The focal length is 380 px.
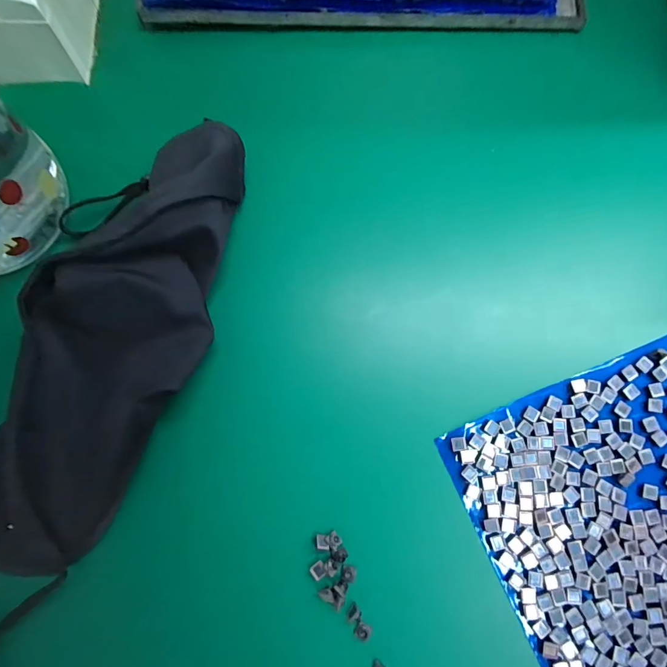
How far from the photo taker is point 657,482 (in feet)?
0.52

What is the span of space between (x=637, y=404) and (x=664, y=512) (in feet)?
0.16

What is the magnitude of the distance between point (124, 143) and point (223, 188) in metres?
0.09

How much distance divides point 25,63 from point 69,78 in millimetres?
20

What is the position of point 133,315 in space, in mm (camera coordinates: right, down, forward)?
(-86, -5, 168)

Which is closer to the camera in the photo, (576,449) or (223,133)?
(576,449)

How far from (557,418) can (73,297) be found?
21.5 cm

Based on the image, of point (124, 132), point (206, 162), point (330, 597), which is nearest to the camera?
point (330, 597)

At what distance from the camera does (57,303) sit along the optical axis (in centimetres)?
15.6

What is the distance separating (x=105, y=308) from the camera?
164 millimetres

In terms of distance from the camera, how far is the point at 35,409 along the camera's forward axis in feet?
0.47

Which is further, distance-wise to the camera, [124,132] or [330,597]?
[124,132]

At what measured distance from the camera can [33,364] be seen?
15.2cm

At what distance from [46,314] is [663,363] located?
0.886 feet

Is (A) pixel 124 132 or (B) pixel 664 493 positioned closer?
(B) pixel 664 493

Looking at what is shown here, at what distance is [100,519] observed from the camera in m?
0.15

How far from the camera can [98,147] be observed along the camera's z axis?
0.22m

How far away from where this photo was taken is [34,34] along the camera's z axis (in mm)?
205

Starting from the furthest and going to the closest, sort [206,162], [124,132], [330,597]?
[124,132] > [206,162] > [330,597]

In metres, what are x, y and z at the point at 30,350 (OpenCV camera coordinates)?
(-0.119, 0.009, 0.151)

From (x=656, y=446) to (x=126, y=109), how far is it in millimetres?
326

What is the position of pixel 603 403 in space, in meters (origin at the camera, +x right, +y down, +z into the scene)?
(0.124, 0.035, 0.168)

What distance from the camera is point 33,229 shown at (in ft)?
0.62
